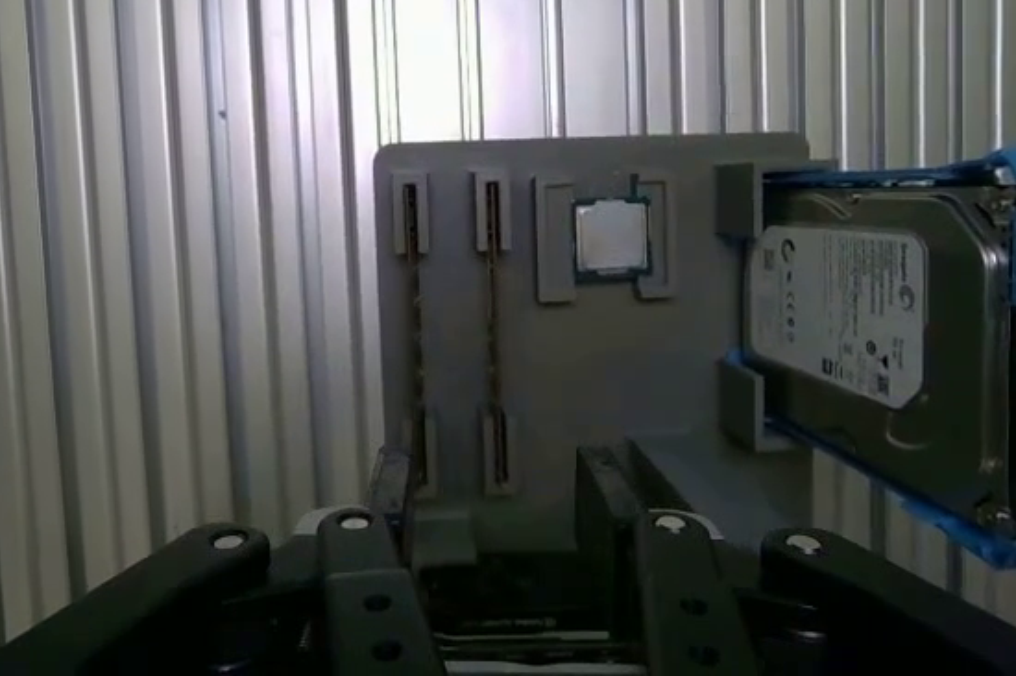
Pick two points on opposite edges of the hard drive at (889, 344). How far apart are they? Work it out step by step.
Real span ≈ 10.6 cm
Edges: (889, 172), (889, 484)
Span in pixels = 484 - 172 = 312 px
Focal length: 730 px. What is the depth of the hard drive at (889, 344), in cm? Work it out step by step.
Distance from the camera = focal length × real span / span in pixels = 730 × 10.6 / 312 = 24.8 cm
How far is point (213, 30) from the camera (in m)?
0.337
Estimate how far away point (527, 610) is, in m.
0.278
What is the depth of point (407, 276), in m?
0.337
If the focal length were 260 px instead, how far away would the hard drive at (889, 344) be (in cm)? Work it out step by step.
Distance from the camera = focal length × real span / span in pixels = 260 × 10.6 / 312 = 8.8 cm
